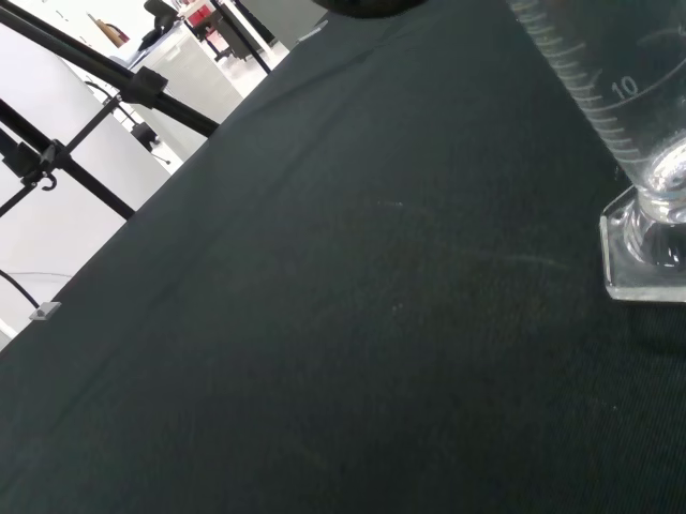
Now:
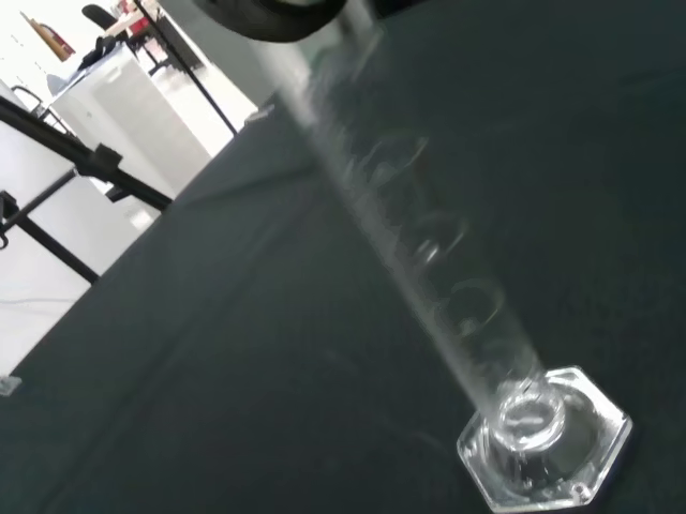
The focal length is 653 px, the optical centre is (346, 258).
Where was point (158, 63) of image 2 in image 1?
[219, 53]
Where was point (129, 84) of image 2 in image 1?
[188, 61]
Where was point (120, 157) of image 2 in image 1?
[164, 81]
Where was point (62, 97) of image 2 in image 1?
hidden
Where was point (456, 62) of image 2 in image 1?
out of view
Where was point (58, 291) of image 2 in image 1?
hidden
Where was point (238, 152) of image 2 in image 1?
[292, 64]
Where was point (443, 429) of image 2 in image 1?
[553, 244]
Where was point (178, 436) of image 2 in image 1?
[216, 319]
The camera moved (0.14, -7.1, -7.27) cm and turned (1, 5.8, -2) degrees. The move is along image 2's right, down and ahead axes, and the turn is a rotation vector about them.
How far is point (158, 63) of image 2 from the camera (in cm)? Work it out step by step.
In image 1: (219, 53)
Lens distortion: small
With the camera's turn undone = (219, 53) rotated by (-1, -5.8, 2) degrees = (157, 55)
Disparity in y = 55 − 63 = -8 px, too small to triangulate
Estimated depth ≈ 721.9 cm
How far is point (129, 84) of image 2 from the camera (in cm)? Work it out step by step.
In image 1: (188, 61)
Lens distortion: small
With the camera's turn undone = (188, 61) rotated by (-1, -5.8, 2) degrees = (124, 61)
Disparity in y = 61 − 84 = -23 px
Pixels from centre = 61 − 258 = -197 px
Depth = (focal length × move down − pixels from centre × move ahead) / disparity = (653 × (-7.1) − (-197) × (-7.27)) / (-23) = (-4636.3 − 1432.19) / (-23) = -6068.49 / (-23) = 263.8 cm
